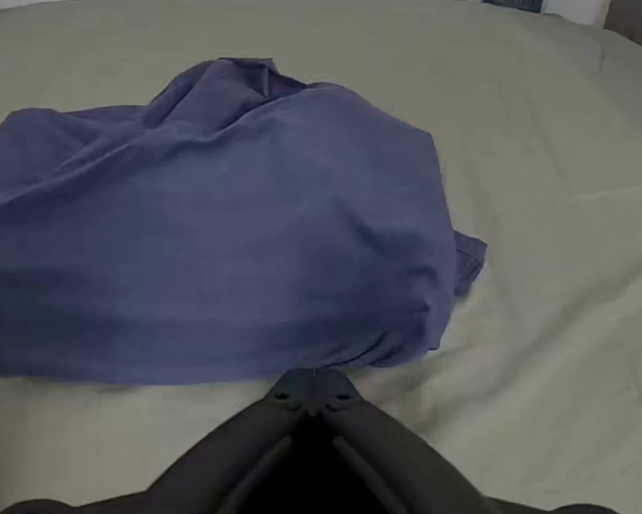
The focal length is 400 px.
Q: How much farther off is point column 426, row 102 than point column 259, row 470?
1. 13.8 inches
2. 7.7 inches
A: 1
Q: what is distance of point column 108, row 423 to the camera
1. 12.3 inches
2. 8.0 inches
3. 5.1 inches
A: 2
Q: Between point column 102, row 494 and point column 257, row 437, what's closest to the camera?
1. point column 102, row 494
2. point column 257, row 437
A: 2
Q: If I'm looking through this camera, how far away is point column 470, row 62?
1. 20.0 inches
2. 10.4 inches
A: 1
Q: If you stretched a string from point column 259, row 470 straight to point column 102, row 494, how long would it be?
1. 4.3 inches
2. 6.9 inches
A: 2
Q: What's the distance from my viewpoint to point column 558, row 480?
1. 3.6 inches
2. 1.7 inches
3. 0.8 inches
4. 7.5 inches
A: 4
